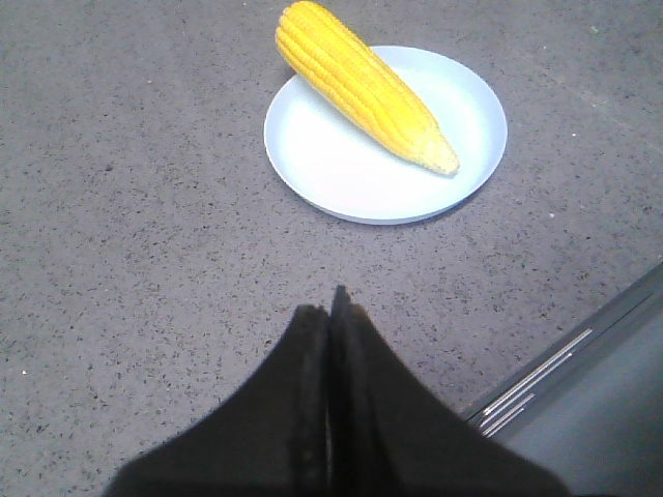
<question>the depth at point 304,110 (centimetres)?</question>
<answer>41.8 cm</answer>
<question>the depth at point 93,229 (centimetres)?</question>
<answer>37.2 cm</answer>
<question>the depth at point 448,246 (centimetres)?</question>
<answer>34.5 cm</answer>
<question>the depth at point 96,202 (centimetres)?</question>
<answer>38.6 cm</answer>
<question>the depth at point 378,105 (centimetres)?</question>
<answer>36.7 cm</answer>
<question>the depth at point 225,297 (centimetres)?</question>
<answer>33.3 cm</answer>
